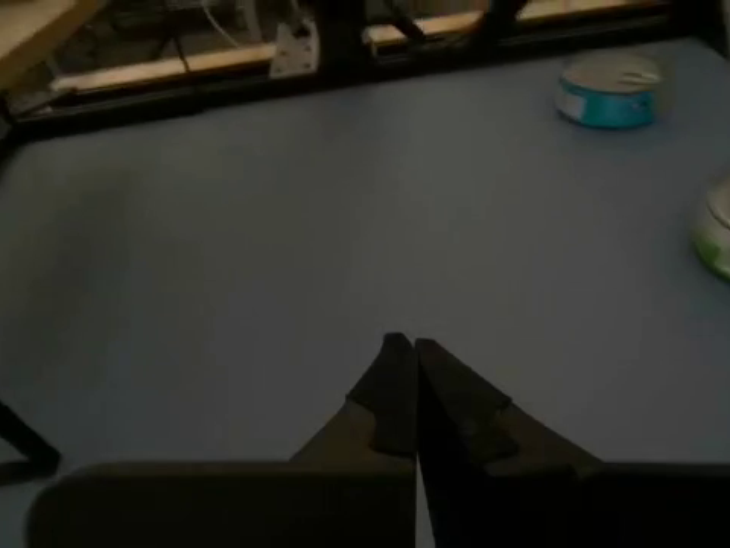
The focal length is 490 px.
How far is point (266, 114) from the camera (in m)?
0.502
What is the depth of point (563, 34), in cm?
52.2
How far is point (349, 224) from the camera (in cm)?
35.2
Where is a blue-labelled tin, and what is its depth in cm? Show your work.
Position in the image: (609, 81)
Opposite edges: (560, 86), (654, 93)
Apparent size = √((654 - 560)² + (93 - 86)²) = 94 px
Actual size ≈ 7.1 cm
Depth = focal length · actual size / apparent size = 490 · 7.1 / 94 = 37.0 cm
